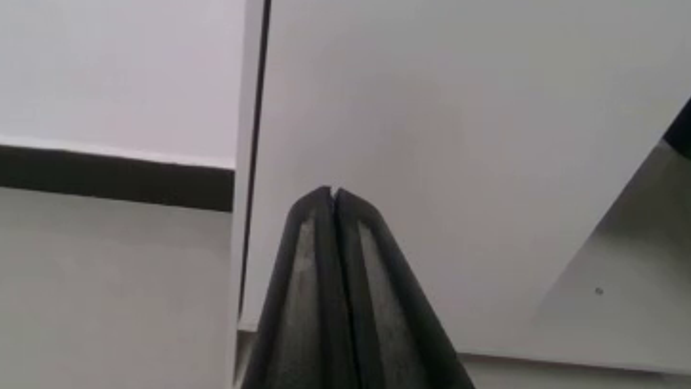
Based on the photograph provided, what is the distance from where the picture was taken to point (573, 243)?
37.4 cm

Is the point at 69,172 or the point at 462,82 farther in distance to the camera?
the point at 69,172

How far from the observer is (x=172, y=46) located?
51.8 cm

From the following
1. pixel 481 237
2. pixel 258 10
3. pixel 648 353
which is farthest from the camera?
pixel 648 353

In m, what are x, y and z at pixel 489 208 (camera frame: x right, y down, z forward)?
(0.078, 0.008, 0.351)

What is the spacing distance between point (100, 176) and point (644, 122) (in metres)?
0.48

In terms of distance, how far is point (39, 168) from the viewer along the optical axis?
22.97 inches

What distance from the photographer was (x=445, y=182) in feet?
1.10

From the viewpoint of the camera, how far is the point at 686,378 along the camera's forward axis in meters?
0.57

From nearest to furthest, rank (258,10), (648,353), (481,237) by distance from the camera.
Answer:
(258,10)
(481,237)
(648,353)

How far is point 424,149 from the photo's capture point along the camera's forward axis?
32.0 centimetres

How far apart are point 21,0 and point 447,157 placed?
0.38 m

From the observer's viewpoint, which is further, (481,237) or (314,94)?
(481,237)

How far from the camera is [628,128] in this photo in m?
0.32

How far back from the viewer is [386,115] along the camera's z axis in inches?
11.94

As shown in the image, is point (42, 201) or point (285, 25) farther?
point (42, 201)

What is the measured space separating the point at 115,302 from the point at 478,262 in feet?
1.11

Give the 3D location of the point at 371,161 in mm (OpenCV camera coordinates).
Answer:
(12, -17, 323)

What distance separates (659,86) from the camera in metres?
0.30

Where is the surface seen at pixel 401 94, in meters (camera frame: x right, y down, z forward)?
(0.025, -0.046, 0.295)

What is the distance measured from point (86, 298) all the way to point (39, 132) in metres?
0.17

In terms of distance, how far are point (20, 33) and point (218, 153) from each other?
0.658 ft

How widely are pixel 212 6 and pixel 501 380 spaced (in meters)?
0.41
